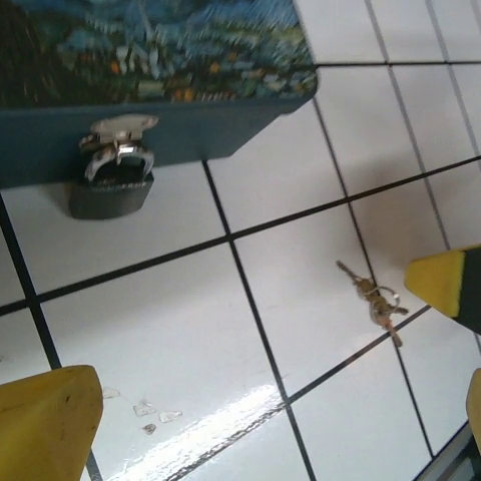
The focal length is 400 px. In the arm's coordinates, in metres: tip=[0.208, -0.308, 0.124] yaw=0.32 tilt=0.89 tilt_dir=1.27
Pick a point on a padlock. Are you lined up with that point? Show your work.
Padlock: pixel (114, 185)
Spot straight below the gripper: (138, 360)
Error right in the picture ≈ -0.025 m
Error up in the picture ≈ 0.071 m
Picture right, in the arm's axes = (cos(yaw), sin(yaw)) = (cos(0.32), sin(0.32)) = (0.949, 0.315)
Picture up, in the arm's axes = (-sin(yaw), cos(yaw)) = (-0.315, 0.949)
Move = error right × picture right + error up × picture up = -0.025 × (0.949, 0.315) + 0.071 × (-0.315, 0.949) = (-0.046, 0.060) m
Goal = tip + move = (0.208, -0.308) + (-0.046, 0.060) = (0.162, -0.248) m
Distance to move = √((-0.046)² + 0.060²) = 0.076 m
Lined up (within 0.02 m)? 0.076 ≥ 0.02, so no
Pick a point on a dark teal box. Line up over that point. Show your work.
Dark teal box: pixel (216, 67)
Spot straight below the gripper: (138, 360)
Error right in the picture ≈ -0.004 m
Error up in the picture ≈ 0.107 m
Picture right, in the arm's axes = (cos(yaw), sin(yaw)) = (cos(0.32), sin(0.32)) = (0.949, 0.315)
Picture up, in the arm's axes = (-sin(yaw), cos(yaw)) = (-0.315, 0.949)
Move = error right × picture right + error up × picture up = -0.004 × (0.949, 0.315) + 0.107 × (-0.315, 0.949) = (-0.038, 0.100) m
Goal = tip + move = (0.208, -0.308) + (-0.038, 0.100) = (0.170, -0.208) m
Distance to move = √((-0.038)² + 0.100²) = 0.107 m
Lined up before the move (within 0.02 m)? 0.107 ≥ 0.02, so no
